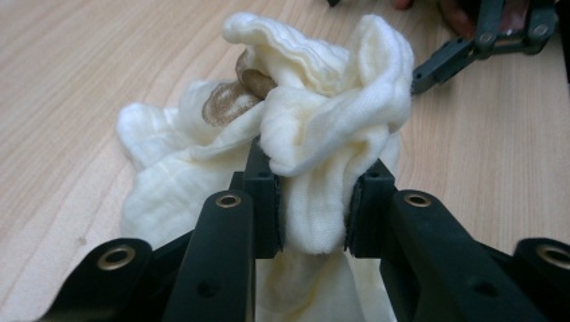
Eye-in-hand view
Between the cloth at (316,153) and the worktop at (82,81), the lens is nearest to the cloth.
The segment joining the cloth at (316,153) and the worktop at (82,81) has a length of 15.4 cm.
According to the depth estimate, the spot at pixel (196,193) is 12.2 cm from the camera.
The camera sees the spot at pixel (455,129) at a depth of 18.5 cm.
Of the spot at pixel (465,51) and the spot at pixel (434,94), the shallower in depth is the spot at pixel (465,51).
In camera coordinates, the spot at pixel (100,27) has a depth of 18.5 cm.
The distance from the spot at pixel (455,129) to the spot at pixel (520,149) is 4.4 cm.
